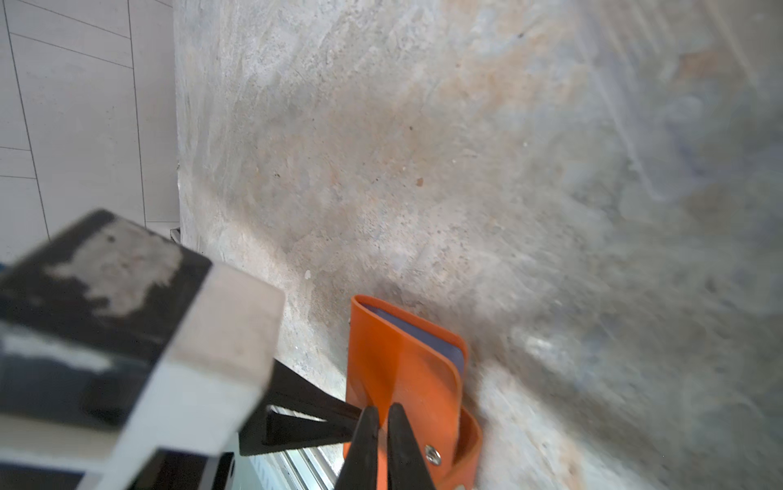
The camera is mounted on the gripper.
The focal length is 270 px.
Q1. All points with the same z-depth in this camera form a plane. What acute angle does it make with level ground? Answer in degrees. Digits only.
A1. 42

